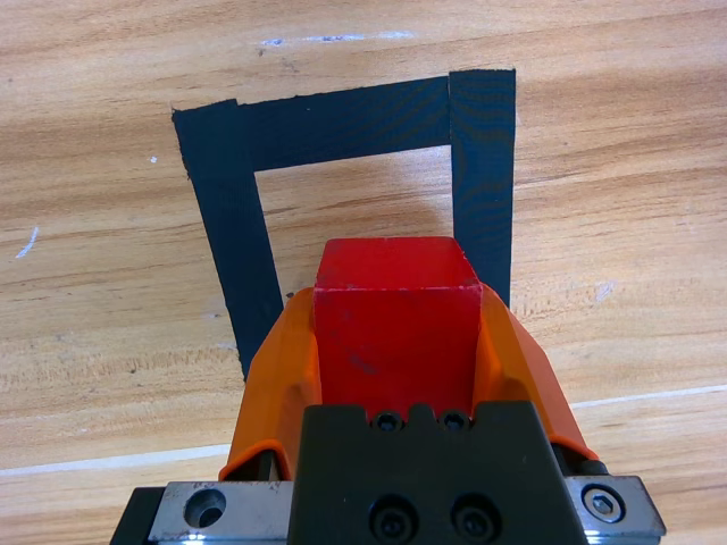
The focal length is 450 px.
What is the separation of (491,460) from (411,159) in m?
0.10

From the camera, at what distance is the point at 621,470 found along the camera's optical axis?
20.2cm

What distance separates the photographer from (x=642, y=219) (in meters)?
0.15

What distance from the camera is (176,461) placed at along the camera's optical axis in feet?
0.62

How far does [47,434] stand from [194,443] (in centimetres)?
5.9

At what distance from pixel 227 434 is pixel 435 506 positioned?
0.464 ft

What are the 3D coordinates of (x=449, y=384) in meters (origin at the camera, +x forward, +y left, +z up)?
(0.118, -0.023, -0.029)

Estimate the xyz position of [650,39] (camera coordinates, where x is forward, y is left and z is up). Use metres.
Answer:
(0.129, -0.084, 0.069)

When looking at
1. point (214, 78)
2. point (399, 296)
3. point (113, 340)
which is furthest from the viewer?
point (113, 340)

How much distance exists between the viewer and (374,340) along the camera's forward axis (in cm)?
11.3

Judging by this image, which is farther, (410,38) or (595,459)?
(410,38)

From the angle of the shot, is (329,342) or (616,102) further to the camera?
(616,102)

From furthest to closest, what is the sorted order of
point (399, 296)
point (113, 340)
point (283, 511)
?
point (113, 340) > point (399, 296) > point (283, 511)

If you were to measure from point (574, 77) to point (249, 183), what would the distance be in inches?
4.09

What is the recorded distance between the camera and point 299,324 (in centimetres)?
11.8

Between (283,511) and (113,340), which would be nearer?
(283,511)

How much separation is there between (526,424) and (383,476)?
2.7cm

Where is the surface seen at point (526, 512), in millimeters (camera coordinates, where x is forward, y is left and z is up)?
(62, -23, -33)

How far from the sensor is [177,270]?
0.502 feet

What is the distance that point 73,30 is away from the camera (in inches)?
4.81

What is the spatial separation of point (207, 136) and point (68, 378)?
4.33 inches

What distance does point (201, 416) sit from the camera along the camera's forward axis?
17.9 cm

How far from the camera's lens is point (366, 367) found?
11.6cm
